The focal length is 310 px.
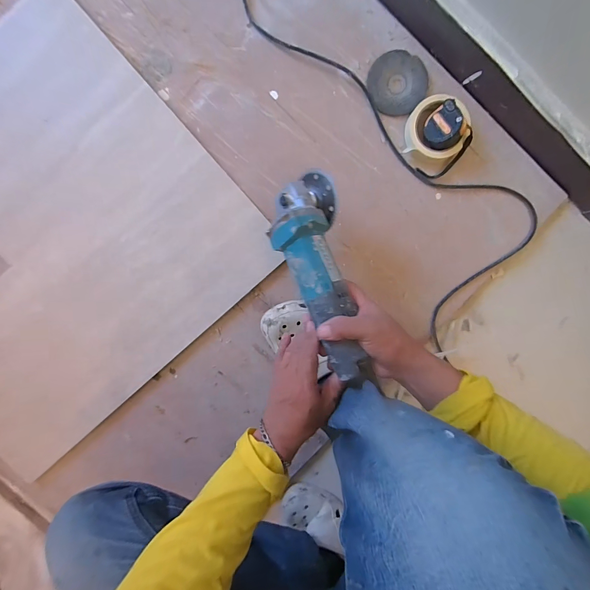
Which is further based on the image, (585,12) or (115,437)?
(115,437)

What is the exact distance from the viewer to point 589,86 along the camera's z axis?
0.419m

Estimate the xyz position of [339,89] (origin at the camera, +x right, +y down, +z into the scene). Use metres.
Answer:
(0.075, -0.348, 0.519)

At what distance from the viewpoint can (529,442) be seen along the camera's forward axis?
1.002 ft

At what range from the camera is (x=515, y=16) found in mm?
419

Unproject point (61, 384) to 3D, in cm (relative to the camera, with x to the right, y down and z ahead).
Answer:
(-43.1, 16.5, 56.5)

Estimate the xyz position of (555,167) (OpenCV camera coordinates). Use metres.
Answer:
(0.439, -0.214, 0.516)

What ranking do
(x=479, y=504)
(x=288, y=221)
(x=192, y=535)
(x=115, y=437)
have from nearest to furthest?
(x=479, y=504) < (x=192, y=535) < (x=288, y=221) < (x=115, y=437)

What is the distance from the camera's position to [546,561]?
0.127 m

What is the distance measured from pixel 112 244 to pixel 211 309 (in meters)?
0.206

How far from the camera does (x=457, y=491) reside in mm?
161

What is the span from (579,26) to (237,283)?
1.923ft

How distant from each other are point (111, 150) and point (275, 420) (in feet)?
1.719

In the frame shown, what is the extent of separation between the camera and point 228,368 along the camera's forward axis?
1.893 feet

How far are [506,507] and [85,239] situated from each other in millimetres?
641

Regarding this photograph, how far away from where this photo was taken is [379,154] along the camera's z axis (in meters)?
0.527

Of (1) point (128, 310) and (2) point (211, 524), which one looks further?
(1) point (128, 310)

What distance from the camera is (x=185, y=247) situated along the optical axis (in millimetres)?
548

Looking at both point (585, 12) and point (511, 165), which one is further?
point (511, 165)

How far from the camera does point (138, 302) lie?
1.800 ft

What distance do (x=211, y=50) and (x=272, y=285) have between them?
412 millimetres

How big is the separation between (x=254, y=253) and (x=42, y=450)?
554 millimetres

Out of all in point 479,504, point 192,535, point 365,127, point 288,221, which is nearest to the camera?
point 479,504
